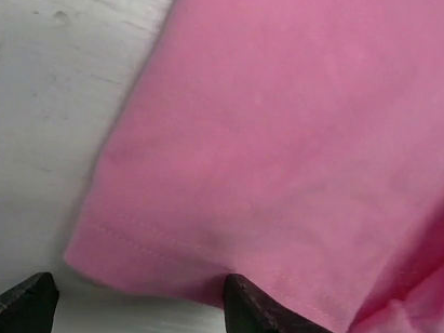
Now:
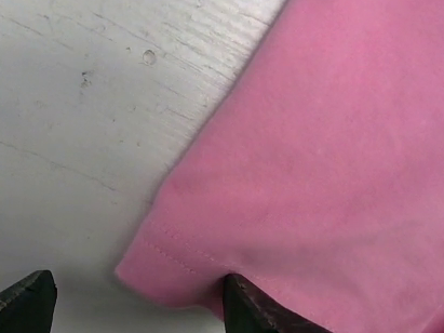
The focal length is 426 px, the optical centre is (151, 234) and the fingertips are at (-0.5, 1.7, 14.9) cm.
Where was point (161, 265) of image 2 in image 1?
[111, 245]
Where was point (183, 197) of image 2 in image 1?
[122, 168]
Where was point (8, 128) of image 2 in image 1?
out of view
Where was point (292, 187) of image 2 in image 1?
[235, 142]
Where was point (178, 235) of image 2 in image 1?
[124, 211]
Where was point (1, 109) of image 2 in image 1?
out of view
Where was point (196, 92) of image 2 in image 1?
[118, 52]
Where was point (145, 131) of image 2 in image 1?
[70, 102]
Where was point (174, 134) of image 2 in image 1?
[102, 102]
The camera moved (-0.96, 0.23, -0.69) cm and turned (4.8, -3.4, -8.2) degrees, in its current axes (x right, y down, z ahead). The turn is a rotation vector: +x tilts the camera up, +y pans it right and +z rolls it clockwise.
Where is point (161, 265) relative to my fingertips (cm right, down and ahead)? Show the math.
Same point in image 1: (111, 245)
Lens distortion: small
Corrected for the turn = (111, 245) rotated by (-4.8, 3.4, 8.2) degrees = (132, 277)
Shift in x = 132 − 161 = -29 px
Pixels from centre = 132 − 151 = -19 px
Depth = (focal length × move right − pixels from centre × move ahead) ÷ shift = (426 × (-0.96) − (-19) × (-0.69)) ÷ (-29) = (-408.96 − 13.11) ÷ (-29) = -422.07 ÷ (-29) = 14.6 cm
Right of the camera = (x − centre x) × depth ÷ focal length = (161 − 151) × 14.6 ÷ 426 = 0.3 cm
Down from the camera = (y − centre y) × depth ÷ focal length = (265 − 234) × 14.6 ÷ 426 = 1.1 cm
Offset = (right, down, depth) − fingertips = (0.3, 1.1, 14.6) − (-0.5, 1.7, 14.9) = (0.8, -0.6, -0.3) cm
Would closing now pinch that exact spot? yes
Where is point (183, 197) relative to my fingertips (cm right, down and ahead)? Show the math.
Same point in image 1: (122, 168)
Lens distortion: small
Corrected for the turn = (122, 168) rotated by (-4.8, 3.4, 8.2) degrees = (154, 203)
Shift in x = 154 − 183 = -29 px
Pixels from centre = 154 − 151 = 3 px
Depth = (focal length × move right − pixels from centre × move ahead) ÷ shift = (426 × (-0.96) − 3 × (-0.69)) ÷ (-29) = (-408.96 − (-2.07)) ÷ (-29) = -406.89 ÷ (-29) = 14.0 cm
Right of the camera = (x − centre x) × depth ÷ focal length = (183 − 151) × 14.0 ÷ 426 = 1.1 cm
Down from the camera = (y − centre y) × depth ÷ focal length = (197 − 234) × 14.0 ÷ 426 = -1.2 cm
Offset = (right, down, depth) − fingertips = (1.1, -1.2, 14.0) − (-0.5, 1.7, 14.9) = (1.6, -2.9, -0.9) cm
Would closing now pinch that exact spot? no
